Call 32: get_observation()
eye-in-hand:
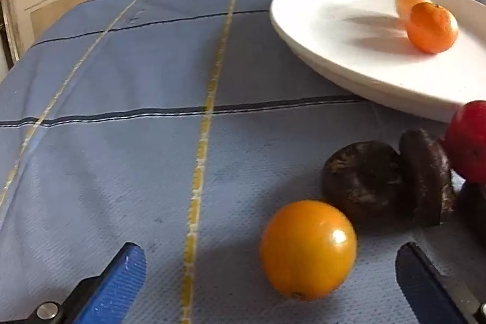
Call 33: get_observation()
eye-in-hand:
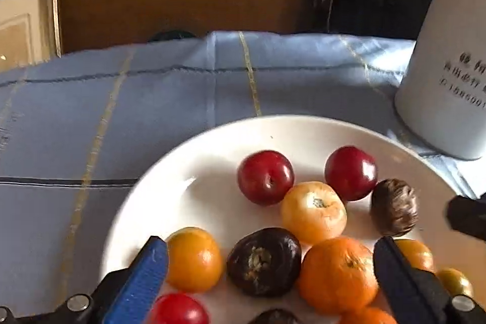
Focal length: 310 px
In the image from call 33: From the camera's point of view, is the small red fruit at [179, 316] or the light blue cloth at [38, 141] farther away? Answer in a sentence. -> Comparing how far the light blue cloth at [38, 141] and the small red fruit at [179, 316] are from the camera, the farther is the light blue cloth.
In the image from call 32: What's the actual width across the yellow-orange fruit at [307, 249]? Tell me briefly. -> For the yellow-orange fruit at [307, 249], the width is 36 mm.
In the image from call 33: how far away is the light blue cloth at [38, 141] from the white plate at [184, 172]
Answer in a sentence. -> The estimated distance from the light blue cloth at [38, 141] to the white plate at [184, 172] is 176 mm.
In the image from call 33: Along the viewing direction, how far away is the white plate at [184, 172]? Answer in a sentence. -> The camera sees the white plate at [184, 172] at a depth of 211 mm.
